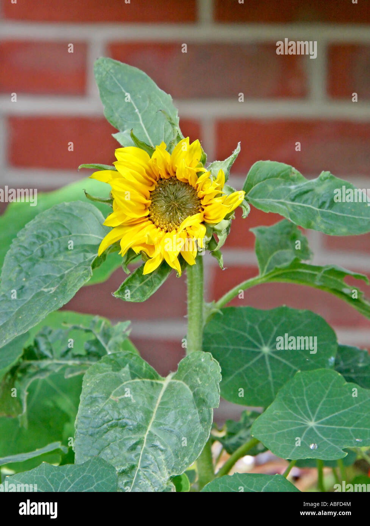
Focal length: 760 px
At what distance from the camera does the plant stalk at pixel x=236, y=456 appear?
Looks like 55.6 cm.
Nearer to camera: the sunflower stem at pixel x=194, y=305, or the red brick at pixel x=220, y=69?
It's the sunflower stem.
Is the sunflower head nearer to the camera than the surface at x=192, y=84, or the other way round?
Should be the sunflower head.
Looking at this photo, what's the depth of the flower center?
Close to 51.5 cm.
